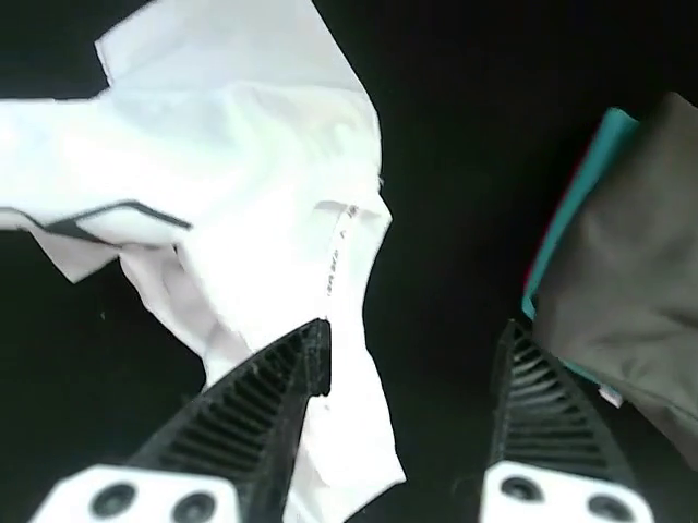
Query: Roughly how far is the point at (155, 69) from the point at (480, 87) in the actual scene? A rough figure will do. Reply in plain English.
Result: The distance separating the point at (155, 69) and the point at (480, 87) is roughly 7in.
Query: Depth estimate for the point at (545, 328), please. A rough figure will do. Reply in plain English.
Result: Judging by eye, the point at (545, 328) is 9in from the camera.
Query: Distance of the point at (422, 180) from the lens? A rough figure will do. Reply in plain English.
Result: From where the picture was taken, the point at (422, 180) is about 11in away.
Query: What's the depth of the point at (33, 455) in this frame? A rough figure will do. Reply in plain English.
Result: The camera's distance to the point at (33, 455) comes out to 10in.
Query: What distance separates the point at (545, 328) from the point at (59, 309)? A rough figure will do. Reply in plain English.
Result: The vector from the point at (545, 328) to the point at (59, 309) has a length of 10in.
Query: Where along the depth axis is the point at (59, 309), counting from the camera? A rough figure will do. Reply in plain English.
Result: The photo places the point at (59, 309) at a depth of 10in.
